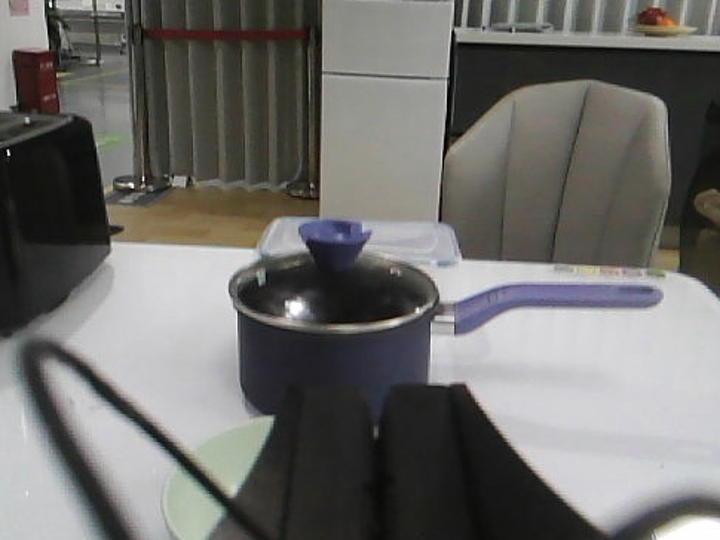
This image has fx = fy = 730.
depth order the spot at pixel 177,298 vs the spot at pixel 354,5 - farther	The spot at pixel 354,5.
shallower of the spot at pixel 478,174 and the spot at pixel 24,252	The spot at pixel 24,252.
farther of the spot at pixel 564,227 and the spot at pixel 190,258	The spot at pixel 564,227.
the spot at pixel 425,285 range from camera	60.3 cm.
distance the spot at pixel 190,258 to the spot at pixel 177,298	12.5 cm.
